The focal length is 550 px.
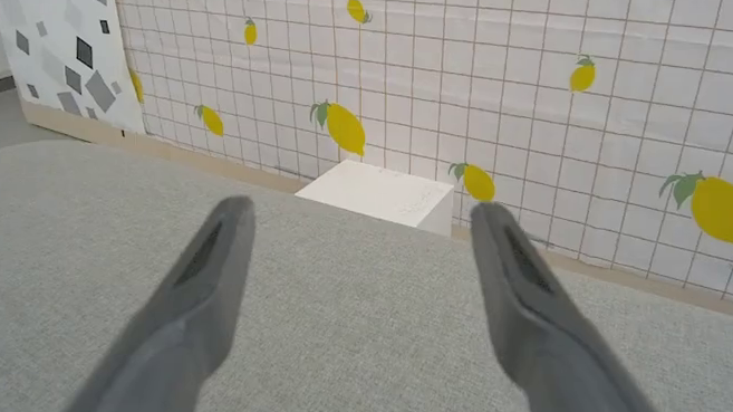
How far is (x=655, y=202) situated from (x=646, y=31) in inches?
9.35

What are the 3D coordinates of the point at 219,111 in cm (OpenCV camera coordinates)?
(-31.1, -20.0, 114.0)

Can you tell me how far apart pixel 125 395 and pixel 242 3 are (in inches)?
39.98

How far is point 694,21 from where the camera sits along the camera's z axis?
2.166 feet

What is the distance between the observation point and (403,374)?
0.902ft

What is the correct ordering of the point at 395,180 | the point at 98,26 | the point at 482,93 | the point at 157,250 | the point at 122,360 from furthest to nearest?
the point at 98,26 > the point at 395,180 > the point at 482,93 > the point at 157,250 > the point at 122,360

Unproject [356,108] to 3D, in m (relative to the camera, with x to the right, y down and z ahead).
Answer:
(-0.017, -0.172, 0.963)

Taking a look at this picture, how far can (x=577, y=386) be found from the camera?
0.07 meters

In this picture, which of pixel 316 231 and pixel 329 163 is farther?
pixel 329 163

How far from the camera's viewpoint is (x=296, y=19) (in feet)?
3.09

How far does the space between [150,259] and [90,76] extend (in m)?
1.14

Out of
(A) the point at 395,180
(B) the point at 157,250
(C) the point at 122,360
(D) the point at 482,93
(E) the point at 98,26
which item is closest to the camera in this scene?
(C) the point at 122,360

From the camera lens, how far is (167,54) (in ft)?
3.74

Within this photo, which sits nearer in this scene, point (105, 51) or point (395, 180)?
point (395, 180)

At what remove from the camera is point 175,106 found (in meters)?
1.20

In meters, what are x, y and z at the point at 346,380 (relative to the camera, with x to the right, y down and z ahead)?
(-0.010, 0.084, 0.272)

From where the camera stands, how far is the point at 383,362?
28.3 centimetres

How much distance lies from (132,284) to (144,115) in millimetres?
1042

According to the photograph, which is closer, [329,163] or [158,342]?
[158,342]

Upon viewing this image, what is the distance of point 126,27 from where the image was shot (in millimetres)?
1165

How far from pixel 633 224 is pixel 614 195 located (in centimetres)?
5.0

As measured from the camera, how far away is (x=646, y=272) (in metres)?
0.83

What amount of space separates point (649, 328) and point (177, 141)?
112.8 centimetres
